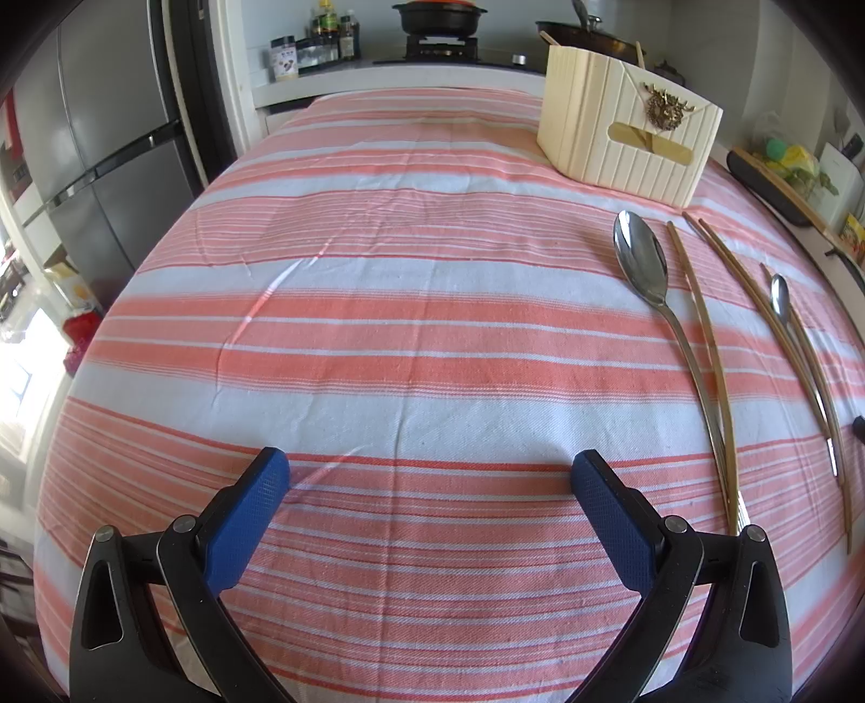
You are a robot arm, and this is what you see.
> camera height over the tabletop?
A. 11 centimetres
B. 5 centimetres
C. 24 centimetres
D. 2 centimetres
A
